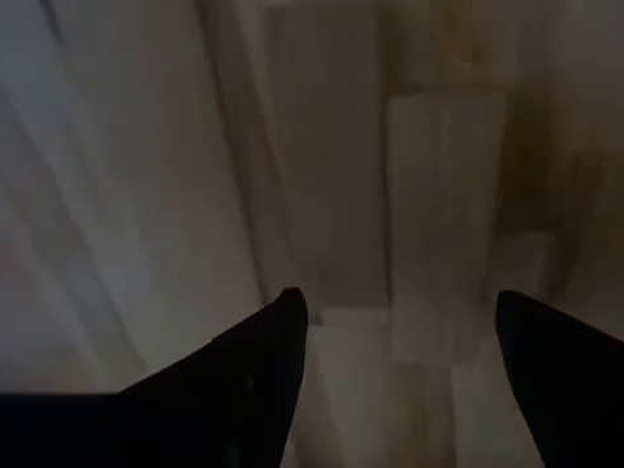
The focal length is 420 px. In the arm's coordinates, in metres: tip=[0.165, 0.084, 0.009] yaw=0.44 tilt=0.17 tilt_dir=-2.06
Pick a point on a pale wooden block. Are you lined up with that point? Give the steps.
Pale wooden block: pixel (443, 222)
Going straight down, the gripper lands at: (413, 275)
Error right in the image ≈ 0.008 m
Error up in the image ≈ 0.019 m
Image right, in the arm's axes = (cos(yaw), sin(yaw)) = (cos(0.44), sin(0.44)) = (0.905, 0.426)
Image up, in the arm's axes = (-sin(yaw), cos(yaw)) = (-0.426, 0.905)
Move = error right × image right + error up × image up = 0.008 × (0.905, 0.426) + 0.019 × (-0.426, 0.905) = (-0.001, 0.021) m
New position = tip + move = (0.165, 0.084) + (-0.001, 0.021) = (0.164, 0.105) m
Distance to move = √((-0.001)² + 0.021²) = 0.021 m
Lined up (within 0.02 m)? 0.021 ≥ 0.02, so no
